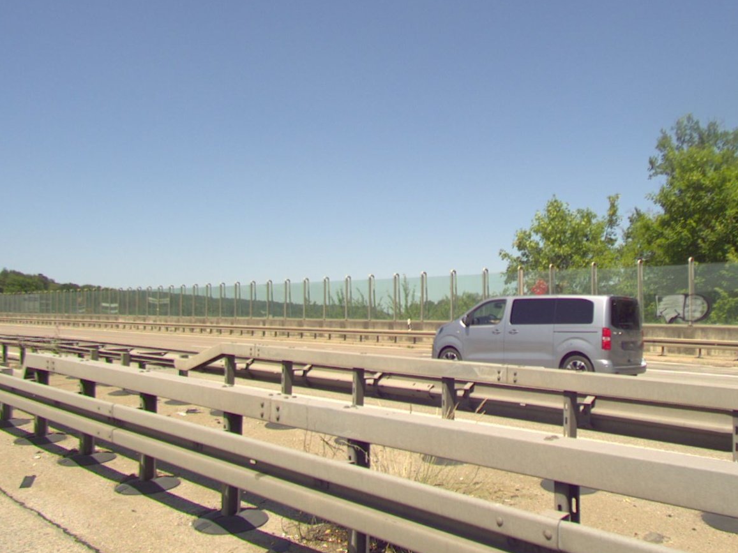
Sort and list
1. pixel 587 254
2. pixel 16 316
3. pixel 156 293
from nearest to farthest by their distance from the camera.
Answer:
pixel 587 254
pixel 156 293
pixel 16 316

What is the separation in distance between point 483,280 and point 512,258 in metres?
3.35

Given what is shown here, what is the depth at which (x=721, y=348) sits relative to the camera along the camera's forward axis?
10.1m

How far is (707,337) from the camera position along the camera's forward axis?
1027 centimetres

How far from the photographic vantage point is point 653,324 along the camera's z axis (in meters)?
11.0

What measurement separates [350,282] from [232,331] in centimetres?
1071

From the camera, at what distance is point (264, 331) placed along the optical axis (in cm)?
4066

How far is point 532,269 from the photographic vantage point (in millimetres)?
31487

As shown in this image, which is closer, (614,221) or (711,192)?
(711,192)

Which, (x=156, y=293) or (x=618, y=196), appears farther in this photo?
(x=156, y=293)

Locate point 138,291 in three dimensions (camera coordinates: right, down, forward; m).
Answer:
(-19.69, 1.37, 57.76)

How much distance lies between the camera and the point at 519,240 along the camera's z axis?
102 feet

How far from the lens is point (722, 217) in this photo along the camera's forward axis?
24567 millimetres

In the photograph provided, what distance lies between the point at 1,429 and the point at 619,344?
31.6 feet

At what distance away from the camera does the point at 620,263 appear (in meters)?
29.1

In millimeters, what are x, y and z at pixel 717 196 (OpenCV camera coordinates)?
(14107, -3167, 24475)

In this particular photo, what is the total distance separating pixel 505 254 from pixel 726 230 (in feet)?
36.4

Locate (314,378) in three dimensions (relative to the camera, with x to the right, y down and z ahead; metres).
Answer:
(-0.66, 1.25, 8.05)

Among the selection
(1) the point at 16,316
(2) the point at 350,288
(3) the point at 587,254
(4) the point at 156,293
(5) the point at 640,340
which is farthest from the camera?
(1) the point at 16,316

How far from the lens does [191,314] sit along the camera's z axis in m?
50.1

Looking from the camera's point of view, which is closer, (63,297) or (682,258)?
(682,258)

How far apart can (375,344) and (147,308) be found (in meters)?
29.6

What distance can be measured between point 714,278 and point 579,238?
22.9 ft
